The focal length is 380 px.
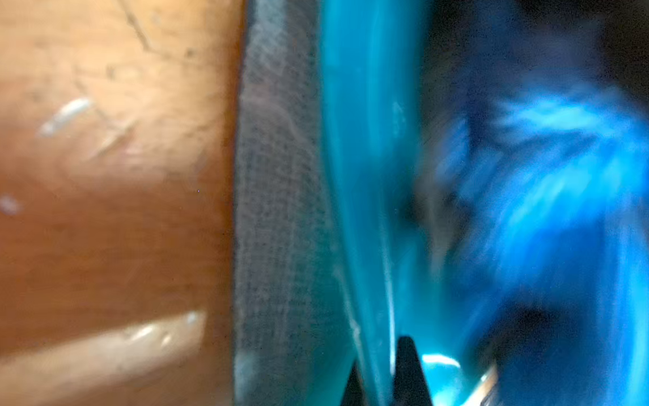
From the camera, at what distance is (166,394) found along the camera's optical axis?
84mm

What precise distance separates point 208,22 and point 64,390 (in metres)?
0.057

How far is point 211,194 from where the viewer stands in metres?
0.075

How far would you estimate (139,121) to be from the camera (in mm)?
61

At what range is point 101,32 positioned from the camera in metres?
0.053

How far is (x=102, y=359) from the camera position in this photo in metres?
0.073

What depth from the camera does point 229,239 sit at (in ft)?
0.266

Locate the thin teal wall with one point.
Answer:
[364, 106]

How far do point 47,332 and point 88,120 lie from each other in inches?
1.17

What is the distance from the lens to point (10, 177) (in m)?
0.054

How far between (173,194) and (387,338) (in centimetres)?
5.3

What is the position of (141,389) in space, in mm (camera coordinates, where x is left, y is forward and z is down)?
(31, 80, 30)

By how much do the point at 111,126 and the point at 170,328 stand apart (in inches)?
1.48

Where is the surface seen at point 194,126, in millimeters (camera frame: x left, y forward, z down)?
(21, 67, -12)

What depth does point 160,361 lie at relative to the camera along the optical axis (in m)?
0.081
